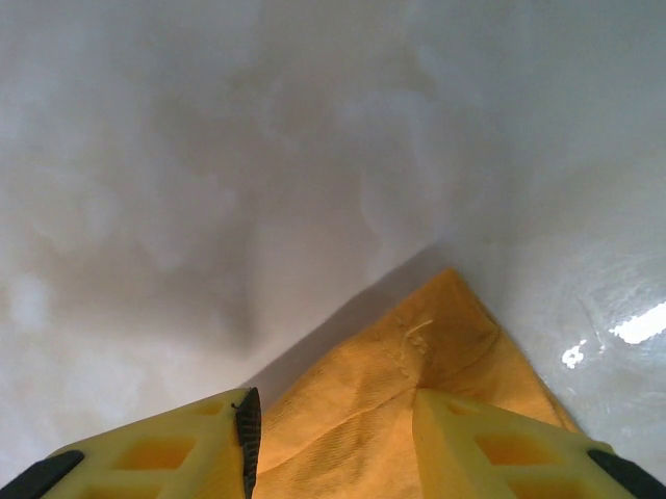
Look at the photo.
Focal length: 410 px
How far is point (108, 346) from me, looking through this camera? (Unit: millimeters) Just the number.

111

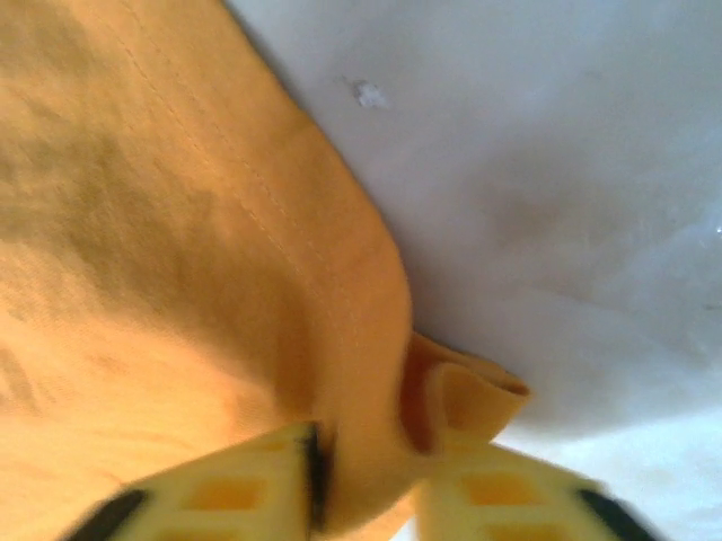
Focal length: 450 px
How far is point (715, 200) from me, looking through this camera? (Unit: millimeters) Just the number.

63

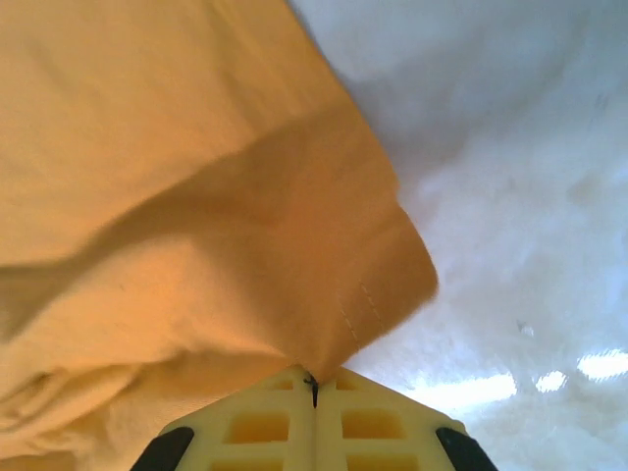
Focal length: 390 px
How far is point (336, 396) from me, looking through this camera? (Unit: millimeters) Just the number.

74

